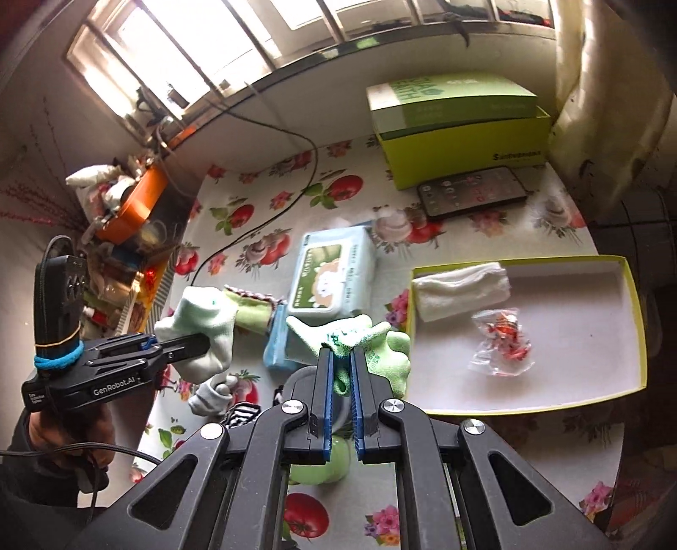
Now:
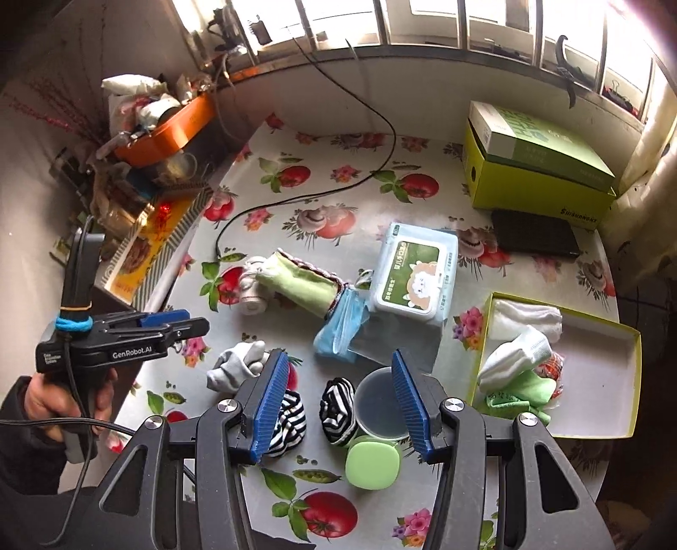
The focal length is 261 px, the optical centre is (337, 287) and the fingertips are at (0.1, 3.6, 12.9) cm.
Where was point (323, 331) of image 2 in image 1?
[267, 347]
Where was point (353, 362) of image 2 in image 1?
[295, 369]
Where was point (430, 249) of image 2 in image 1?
[334, 248]
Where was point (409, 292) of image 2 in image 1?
[314, 294]
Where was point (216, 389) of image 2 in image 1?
[199, 414]
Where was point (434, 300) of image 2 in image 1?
[337, 295]
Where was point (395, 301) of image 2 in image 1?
[303, 305]
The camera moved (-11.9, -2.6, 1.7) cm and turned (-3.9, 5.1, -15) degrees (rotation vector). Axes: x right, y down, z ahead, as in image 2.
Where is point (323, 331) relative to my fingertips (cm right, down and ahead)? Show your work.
In image 1: (267, 347)
Lens distortion: small
Without the rotation = (267, 347) rotated by (3.9, -5.1, 15) degrees = (231, 307)
Shift in x = 231 − 323 = -92 px
Pixels from centre = 231 − 337 = -106 px
Depth = (focal length × move right − pixels from centre × move ahead) / shift = (261 × (-11.9) − (-106) × 1.7) / (-92) = (-3105.9 − (-180.2)) / (-92) = -2925.7 / (-92) = 31.8 cm
Right of the camera = (x − centre x) × depth / focal length = (323 − 337) × 31.8 / 261 = -1.7 cm
Down from the camera = (y − centre y) × depth / focal length = (331 − 287) × 31.8 / 261 = 5.4 cm
Offset = (right, down, depth) − fingertips = (-1.7, 5.4, 31.8) − (0.1, 3.6, 12.9) = (-1.8, 1.8, 18.9) cm
Between the fingers? no
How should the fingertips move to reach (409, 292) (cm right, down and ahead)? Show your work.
In image 1: (314, 294)
Lens distortion: small
Without the rotation = (314, 294) rotated by (3.9, -5.1, 15) degrees = (292, 267)
Shift in x = 292 − 409 = -117 px
Pixels from centre = 292 − 337 = -45 px
Depth = (focal length × move right − pixels from centre × move ahead) / shift = (261 × (-11.9) − (-45) × 1.7) / (-117) = (-3105.9 − (-76.5)) / (-117) = -3029.4 / (-117) = 25.9 cm
Right of the camera ≈ 7.3 cm
Down from the camera ≈ 0.5 cm
Offset = (right, down, depth) − fingertips = (7.3, 0.5, 25.9) − (0.1, 3.6, 12.9) = (7.2, -3.1, 13.0) cm
Between the fingers? no
